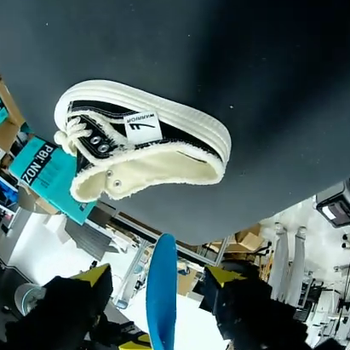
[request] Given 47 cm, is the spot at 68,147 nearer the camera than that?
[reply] Yes
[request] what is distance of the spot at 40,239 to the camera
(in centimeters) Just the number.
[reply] 273.3
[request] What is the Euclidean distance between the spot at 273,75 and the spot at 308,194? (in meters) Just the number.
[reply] 0.171
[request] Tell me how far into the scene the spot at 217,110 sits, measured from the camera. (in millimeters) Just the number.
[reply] 179
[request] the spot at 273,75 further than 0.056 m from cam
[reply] Yes
